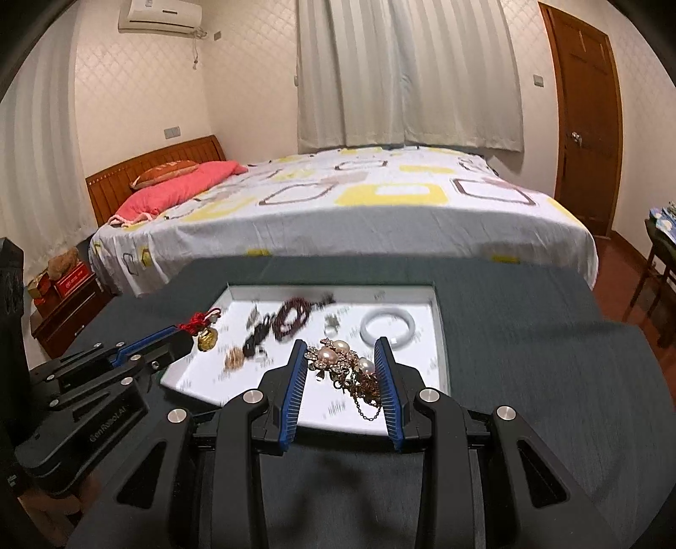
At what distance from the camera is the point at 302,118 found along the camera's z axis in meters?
1.628

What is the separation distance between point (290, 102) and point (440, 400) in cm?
214.4

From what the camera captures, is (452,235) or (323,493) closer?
(323,493)

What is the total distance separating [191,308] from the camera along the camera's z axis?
16.41 inches

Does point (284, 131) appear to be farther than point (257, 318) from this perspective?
Yes

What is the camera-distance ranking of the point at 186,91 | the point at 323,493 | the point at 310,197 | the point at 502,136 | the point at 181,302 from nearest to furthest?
the point at 323,493 < the point at 181,302 < the point at 310,197 < the point at 502,136 < the point at 186,91

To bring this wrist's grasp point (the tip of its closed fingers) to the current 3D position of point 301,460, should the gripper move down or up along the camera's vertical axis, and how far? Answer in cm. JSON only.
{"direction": "down", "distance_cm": 12.3}

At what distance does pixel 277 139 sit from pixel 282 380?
2.145 meters

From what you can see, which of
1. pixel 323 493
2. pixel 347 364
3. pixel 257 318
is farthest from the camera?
pixel 257 318

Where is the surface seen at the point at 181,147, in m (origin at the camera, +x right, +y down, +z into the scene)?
(-1.244, -1.056, 1.519)

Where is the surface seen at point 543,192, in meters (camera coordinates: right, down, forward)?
(1.565, -0.707, 1.466)

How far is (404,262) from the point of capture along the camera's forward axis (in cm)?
48.5

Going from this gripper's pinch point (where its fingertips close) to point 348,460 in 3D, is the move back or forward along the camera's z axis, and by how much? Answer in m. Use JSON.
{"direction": "forward", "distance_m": 0.059}

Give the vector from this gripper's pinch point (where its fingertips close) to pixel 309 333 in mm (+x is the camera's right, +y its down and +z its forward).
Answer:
(-43, 28, 199)

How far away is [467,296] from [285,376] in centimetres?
34.5

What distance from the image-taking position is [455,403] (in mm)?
72

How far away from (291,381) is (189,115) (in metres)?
2.396

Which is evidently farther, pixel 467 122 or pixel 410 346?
pixel 467 122

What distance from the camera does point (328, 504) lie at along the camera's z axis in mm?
154

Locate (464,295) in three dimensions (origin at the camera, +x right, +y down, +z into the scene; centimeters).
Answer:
(18.8, 1.8, 36.5)

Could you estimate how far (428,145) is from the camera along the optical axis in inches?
59.43

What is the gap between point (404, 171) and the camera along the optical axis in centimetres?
83.3

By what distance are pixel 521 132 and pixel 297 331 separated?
1.956 meters

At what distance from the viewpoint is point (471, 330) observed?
29.0 centimetres

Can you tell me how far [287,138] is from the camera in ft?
5.867

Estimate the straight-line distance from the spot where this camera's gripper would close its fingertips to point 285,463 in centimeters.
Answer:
14.9

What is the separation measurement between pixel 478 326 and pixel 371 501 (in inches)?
9.38
